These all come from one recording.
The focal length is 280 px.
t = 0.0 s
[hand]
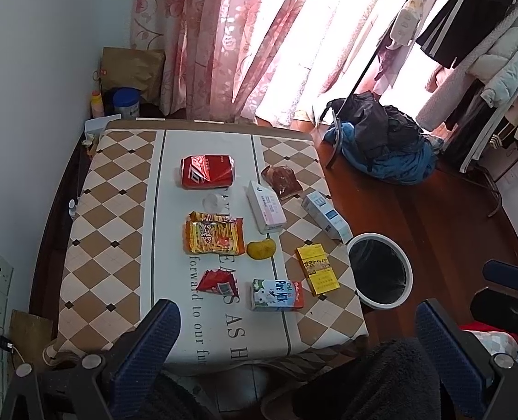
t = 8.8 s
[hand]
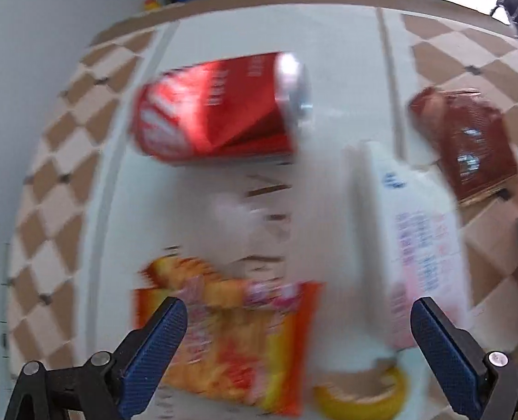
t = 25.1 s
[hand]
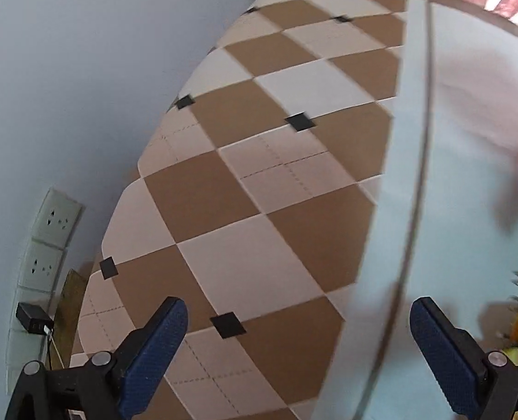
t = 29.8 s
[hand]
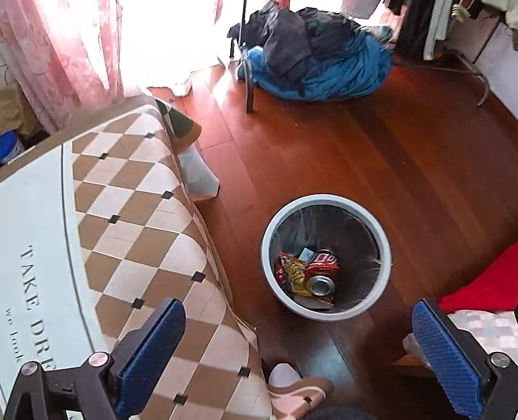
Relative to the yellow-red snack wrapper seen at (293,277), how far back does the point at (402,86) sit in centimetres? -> 57 centimetres
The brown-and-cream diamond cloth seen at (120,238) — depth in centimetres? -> 33 centimetres
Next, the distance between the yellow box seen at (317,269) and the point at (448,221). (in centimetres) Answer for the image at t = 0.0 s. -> 131 centimetres
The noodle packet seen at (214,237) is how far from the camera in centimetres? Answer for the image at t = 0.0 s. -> 51 centimetres
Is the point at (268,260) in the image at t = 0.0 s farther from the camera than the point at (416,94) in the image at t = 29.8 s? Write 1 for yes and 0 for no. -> 0
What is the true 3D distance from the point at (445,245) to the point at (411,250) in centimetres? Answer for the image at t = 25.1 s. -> 2 centimetres
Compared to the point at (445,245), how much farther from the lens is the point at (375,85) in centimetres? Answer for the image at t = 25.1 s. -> 4 centimetres
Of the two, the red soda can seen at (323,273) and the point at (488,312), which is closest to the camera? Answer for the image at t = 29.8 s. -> the point at (488,312)
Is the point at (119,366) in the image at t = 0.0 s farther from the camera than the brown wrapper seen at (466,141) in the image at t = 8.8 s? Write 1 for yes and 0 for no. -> 0
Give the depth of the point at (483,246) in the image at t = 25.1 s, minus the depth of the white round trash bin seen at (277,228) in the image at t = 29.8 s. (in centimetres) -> -43 centimetres
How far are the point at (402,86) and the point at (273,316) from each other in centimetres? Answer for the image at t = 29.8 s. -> 122 centimetres
